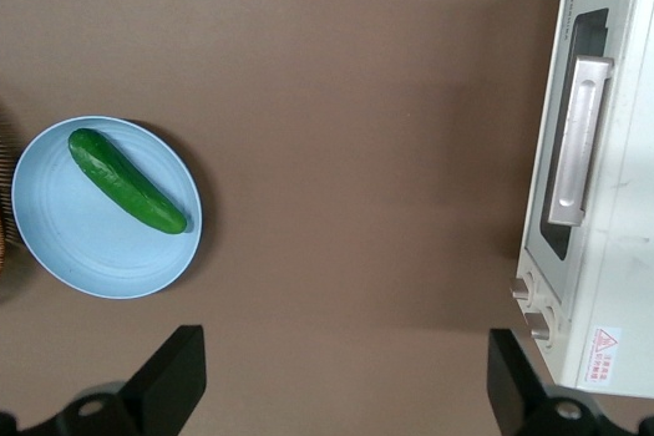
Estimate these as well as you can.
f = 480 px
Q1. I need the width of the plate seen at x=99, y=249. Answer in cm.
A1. 22.5 cm

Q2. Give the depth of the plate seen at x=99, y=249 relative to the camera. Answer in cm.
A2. Roughly 59.5 cm from the viewpoint.

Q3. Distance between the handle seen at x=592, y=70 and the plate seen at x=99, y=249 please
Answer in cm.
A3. Best guess: 59.2 cm.

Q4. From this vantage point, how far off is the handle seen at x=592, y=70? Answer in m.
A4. It's 0.359 m away.

